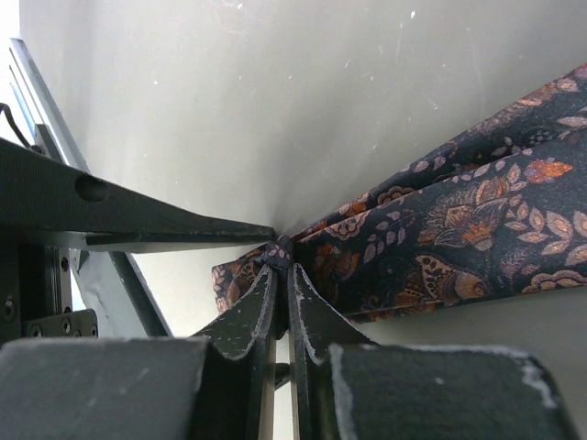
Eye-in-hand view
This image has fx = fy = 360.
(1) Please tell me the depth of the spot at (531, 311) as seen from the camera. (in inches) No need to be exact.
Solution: about 4 in
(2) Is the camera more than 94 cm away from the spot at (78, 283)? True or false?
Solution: false
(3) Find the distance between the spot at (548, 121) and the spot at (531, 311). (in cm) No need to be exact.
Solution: about 5 cm
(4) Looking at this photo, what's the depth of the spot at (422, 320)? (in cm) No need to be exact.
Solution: about 12 cm
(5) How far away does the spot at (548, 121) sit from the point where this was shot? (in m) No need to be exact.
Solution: about 0.08 m
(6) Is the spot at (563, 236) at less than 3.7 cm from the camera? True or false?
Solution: false
